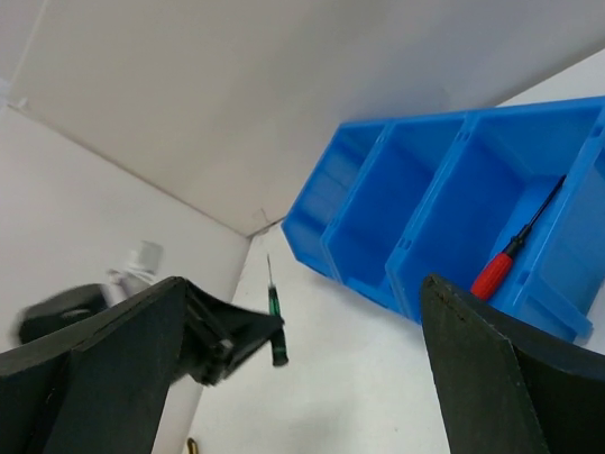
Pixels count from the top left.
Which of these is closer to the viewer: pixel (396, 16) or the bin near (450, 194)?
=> the bin near (450, 194)
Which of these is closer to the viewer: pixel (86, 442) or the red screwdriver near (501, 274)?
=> pixel (86, 442)
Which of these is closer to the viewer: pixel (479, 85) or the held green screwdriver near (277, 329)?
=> the held green screwdriver near (277, 329)
